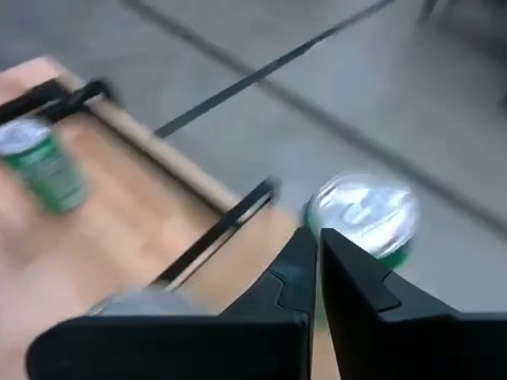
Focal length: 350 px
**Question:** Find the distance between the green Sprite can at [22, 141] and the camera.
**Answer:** 0.383 m

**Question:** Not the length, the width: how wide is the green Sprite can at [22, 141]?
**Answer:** 0.056 m

